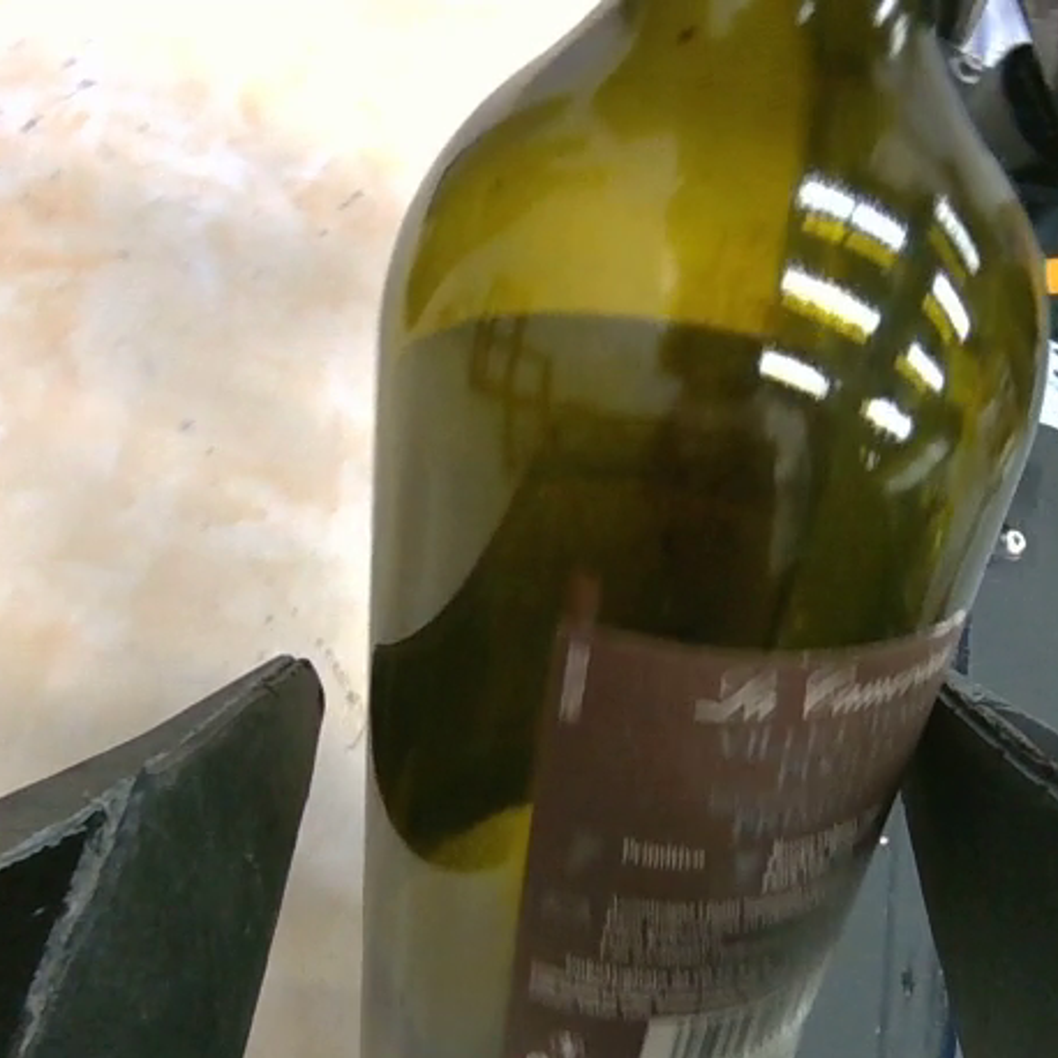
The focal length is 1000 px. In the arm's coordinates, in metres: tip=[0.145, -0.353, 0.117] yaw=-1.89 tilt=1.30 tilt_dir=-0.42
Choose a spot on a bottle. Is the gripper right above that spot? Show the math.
Bottle: at (717, 322)
Where the gripper would land: (600, 684)
Error right in the image: about -0.016 m (measured parallel to the ground, though from here the point appears right of the landing spot)
Error up in the image: about 0.010 m
Image right, in the arm's axes = (cos(yaw), sin(yaw)) = (cos(-1.89), sin(-1.89)) = (-0.314, -0.949)
Image up, in the arm's axes = (-sin(yaw), cos(yaw)) = (0.949, -0.314)
Move = error right * image right + error up * image up = -0.016 * (-0.314, -0.949) + 0.010 * (0.949, -0.314) = (0.015, 0.012) m
Goal = tip + move = (0.145, -0.353) + (0.015, 0.012) = (0.160, -0.341) m
Distance to move = sqrt(0.015^2 + 0.012^2) = 0.019 m
Lined up (within 0.02 m)? 0.019 < 0.02, so yes
